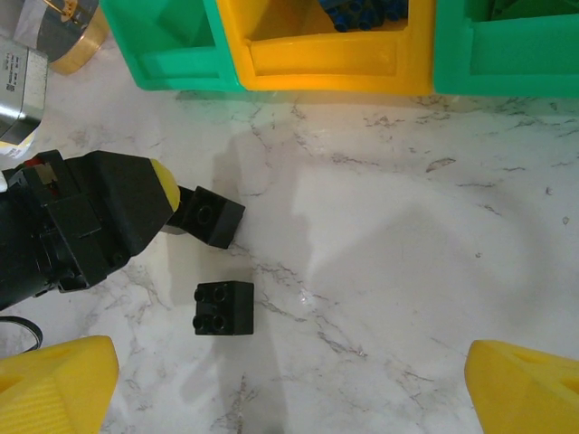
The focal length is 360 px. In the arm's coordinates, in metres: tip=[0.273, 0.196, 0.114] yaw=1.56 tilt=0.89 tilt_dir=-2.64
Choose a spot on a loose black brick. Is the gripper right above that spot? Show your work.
Loose black brick: pixel (223, 308)
Where the gripper would land: (397, 347)
Offset right in the picture ≈ -0.094 m
Offset up in the picture ≈ 0.021 m
Picture right, in the arm's axes = (cos(yaw), sin(yaw)) = (cos(1.56), sin(1.56)) = (0.011, 1.000)
Picture up, in the arm's axes = (-sin(yaw), cos(yaw)) = (-1.000, 0.011)
Move = offset right × picture right + offset up × picture up = -0.094 × (0.011, 1.000) + 0.021 × (-1.000, 0.011) = (-0.022, -0.094) m
Target = tip + move = (0.273, 0.196) + (-0.022, -0.094) = (0.251, 0.102) m
Distance to move = √((-0.022)² + (-0.094)²) = 0.097 m
Lined up (within 0.02 m)? 0.097 ≥ 0.02, so no
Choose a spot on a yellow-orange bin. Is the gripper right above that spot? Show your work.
Yellow-orange bin: pixel (326, 59)
Where the gripper would land: (397, 347)
Offset right in the picture ≈ -0.011 m
Offset up in the picture ≈ 0.145 m
Picture right, in the arm's axes = (cos(yaw), sin(yaw)) = (cos(1.56), sin(1.56)) = (0.011, 1.000)
Picture up, in the arm's axes = (-sin(yaw), cos(yaw)) = (-1.000, 0.011)
Move = offset right × picture right + offset up × picture up = -0.011 × (0.011, 1.000) + 0.145 × (-1.000, 0.011) = (-0.145, -0.009) m
Target = tip + move = (0.273, 0.196) + (-0.145, -0.009) = (0.128, 0.187) m
Distance to move = √((-0.145)² + (-0.009)²) = 0.145 m
Lined up (within 0.02 m)? 0.145 ≥ 0.02, so no
